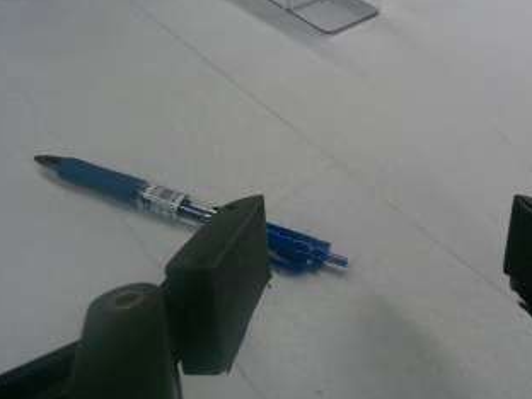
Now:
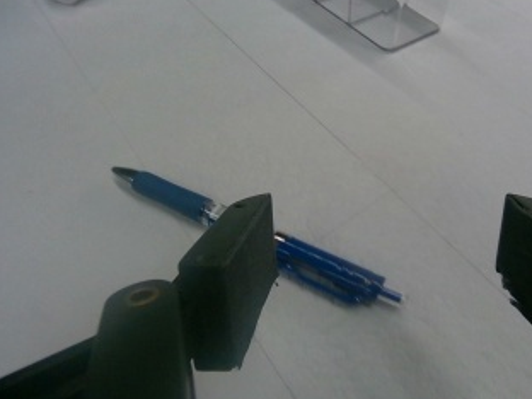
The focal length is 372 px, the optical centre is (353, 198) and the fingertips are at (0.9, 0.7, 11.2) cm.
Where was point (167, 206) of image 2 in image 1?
[97, 192]
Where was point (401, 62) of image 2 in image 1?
[343, 43]
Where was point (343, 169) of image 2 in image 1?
[286, 146]
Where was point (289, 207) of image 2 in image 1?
[231, 185]
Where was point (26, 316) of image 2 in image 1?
out of view
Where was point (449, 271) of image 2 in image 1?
[395, 234]
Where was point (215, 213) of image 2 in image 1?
[151, 194]
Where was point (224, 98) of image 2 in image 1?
[159, 84]
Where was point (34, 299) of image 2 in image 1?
out of view
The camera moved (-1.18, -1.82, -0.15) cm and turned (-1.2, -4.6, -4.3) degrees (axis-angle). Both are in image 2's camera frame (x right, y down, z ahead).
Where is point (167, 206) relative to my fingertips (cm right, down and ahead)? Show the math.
Match in image 1: (97, 192)
Lens distortion: small
Corrected for the turn = (97, 192) rotated by (1.2, 4.6, 4.3) degrees = (140, 168)
Disparity in y = 168 - 206 = -38 px
Pixels from centre = 168 - 198 = -30 px
Depth = (focal length * move down - pixels from centre * move ahead) / disparity = (372 * (-1.82) - (-30) * (-0.15)) / (-38) = (-677.04 - 4.5) / (-38) = -681.54 / (-38) = 17.9 cm
Right of the camera ≈ -9.1 cm
Down from the camera ≈ 0.4 cm
From the fingertips = (right, down, depth) - fingertips = (-9.1, 0.4, 17.9) - (0.9, 0.7, 11.2) = (-10.0, -0.3, 6.7) cm
Between the fingers? no
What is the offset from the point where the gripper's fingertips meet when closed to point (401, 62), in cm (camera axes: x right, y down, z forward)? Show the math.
Match in image 1: (343, 43)
Lens distortion: small
Corrected for the turn = (343, 43) rotated by (1.2, 4.6, 4.3) degrees = (385, 34)
Disparity in y = 34 - 62 = -28 px
Pixels from centre = 34 - 198 = -164 px
Depth = (focal length * move down - pixels from centre * move ahead) / disparity = (372 * (-1.82) - (-164) * (-0.15)) / (-28) = (-677.04 - 24.6) / (-28) = -701.64 / (-28) = 25.1 cm
Right of the camera = (x - centre x) * depth / focal length = (401 - 353) * 25.1 / 372 = 3.2 cm
Down from the camera = (y - centre y) * depth / focal length = (62 - 198) * 25.1 / 372 = -9.2 cm
From the fingertips = (right, down, depth) - fingertips = (3.2, -9.2, 25.1) - (0.9, 0.7, 11.2) = (2.3, -9.9, 13.9) cm
Between the fingers? no
